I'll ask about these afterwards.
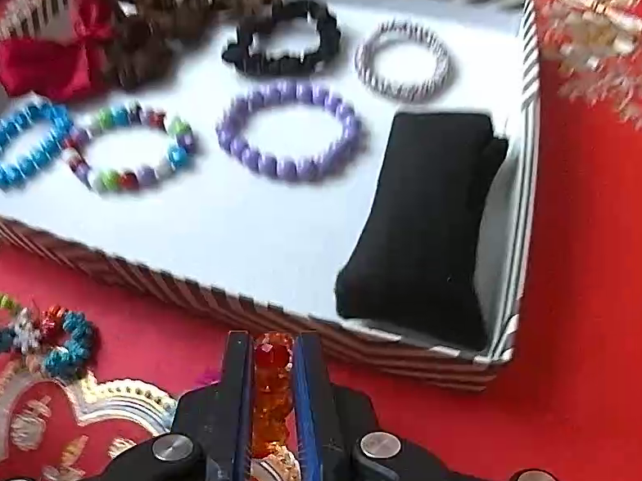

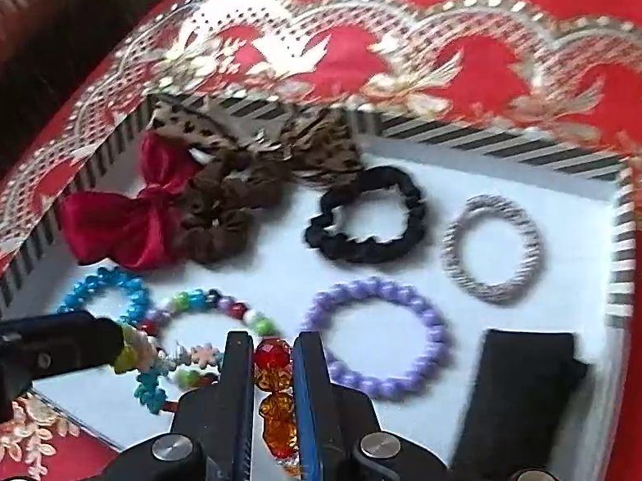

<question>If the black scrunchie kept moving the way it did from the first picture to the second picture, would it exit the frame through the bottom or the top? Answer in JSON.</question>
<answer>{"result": "the bottom"}</answer>
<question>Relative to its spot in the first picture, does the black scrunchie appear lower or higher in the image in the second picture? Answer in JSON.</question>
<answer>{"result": "lower"}</answer>
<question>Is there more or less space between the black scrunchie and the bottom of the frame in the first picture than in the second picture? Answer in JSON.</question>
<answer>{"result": "more"}</answer>
